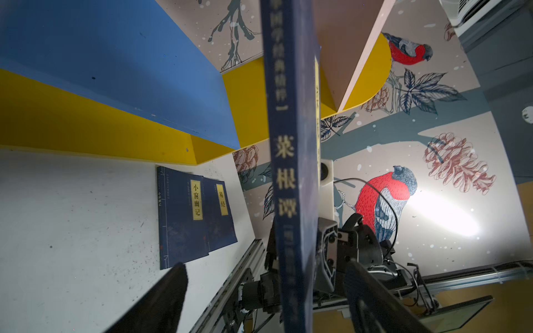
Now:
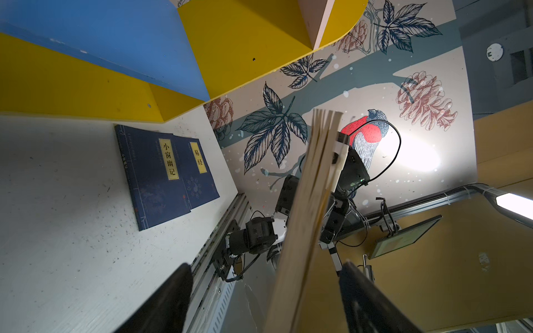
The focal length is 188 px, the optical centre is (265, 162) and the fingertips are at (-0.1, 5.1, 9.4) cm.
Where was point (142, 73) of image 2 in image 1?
[190, 129]
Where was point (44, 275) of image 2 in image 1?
[75, 305]
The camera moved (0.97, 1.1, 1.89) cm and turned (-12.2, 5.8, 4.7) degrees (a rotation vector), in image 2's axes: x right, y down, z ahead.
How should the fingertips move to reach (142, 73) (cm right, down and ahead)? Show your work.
Same point in image 1: (190, 129)
Lens distortion: small, but non-square pixels can throw off triangulation
Depth by eye ≈ 24.0 cm
Right of the camera ≈ -15.8 cm
Down from the camera ≈ -10.6 cm
From the fingertips = (right, down, depth) − fingertips = (-15.8, -10.6, 24.0) − (-0.1, 5.1, 9.4) = (-15.7, -15.7, 14.6) cm
Would closing now pinch that exact spot? no
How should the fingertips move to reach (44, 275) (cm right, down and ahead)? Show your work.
Same point in image 1: (75, 305)
Lens distortion: small, but non-square pixels can throw off triangulation
Depth by eye ≈ 20.0 cm
Right of the camera ≈ -23.6 cm
Down from the camera ≈ 11.3 cm
From the fingertips = (right, down, depth) − fingertips = (-23.6, 11.3, 20.0) − (-0.1, 5.1, 9.4) = (-23.5, 6.2, 10.6) cm
Would closing now pinch that exact spot? no
